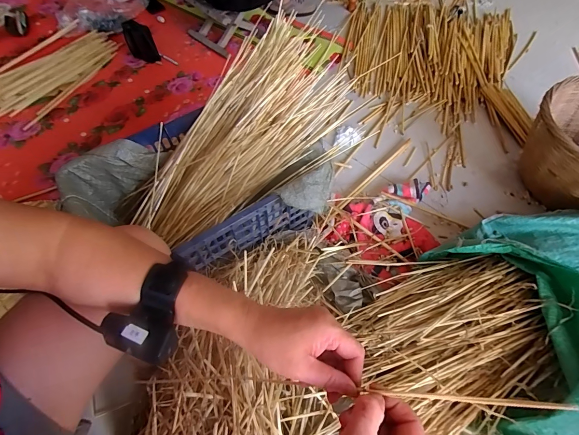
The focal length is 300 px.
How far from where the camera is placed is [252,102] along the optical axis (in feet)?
2.266

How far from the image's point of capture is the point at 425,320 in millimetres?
635

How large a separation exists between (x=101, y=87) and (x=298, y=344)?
1368 mm

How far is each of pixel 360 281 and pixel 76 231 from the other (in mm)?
584

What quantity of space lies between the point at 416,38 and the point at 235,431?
1.543 meters

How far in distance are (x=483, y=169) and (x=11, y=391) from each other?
1211 mm

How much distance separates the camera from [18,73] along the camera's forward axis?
120.8cm

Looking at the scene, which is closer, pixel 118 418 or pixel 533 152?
pixel 118 418

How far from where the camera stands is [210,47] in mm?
1339

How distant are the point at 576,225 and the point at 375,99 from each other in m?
0.753

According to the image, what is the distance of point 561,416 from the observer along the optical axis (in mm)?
503

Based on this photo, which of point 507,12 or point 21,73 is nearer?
point 21,73

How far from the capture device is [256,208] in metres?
0.597

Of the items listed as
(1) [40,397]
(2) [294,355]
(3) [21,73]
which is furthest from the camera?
(3) [21,73]

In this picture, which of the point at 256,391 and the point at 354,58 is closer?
the point at 256,391

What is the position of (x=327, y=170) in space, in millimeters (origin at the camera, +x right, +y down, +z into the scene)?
(83, -101, 654)

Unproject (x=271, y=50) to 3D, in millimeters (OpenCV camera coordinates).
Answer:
(-41, -387, 699)

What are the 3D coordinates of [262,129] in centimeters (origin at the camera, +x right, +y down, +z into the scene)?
(-6.0, -19.5, 67.4)

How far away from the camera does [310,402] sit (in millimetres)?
589

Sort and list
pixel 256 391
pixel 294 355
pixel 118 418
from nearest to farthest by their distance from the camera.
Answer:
1. pixel 294 355
2. pixel 256 391
3. pixel 118 418

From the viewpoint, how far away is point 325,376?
278mm

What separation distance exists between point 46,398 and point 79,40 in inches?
58.90

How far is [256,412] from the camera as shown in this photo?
520 millimetres
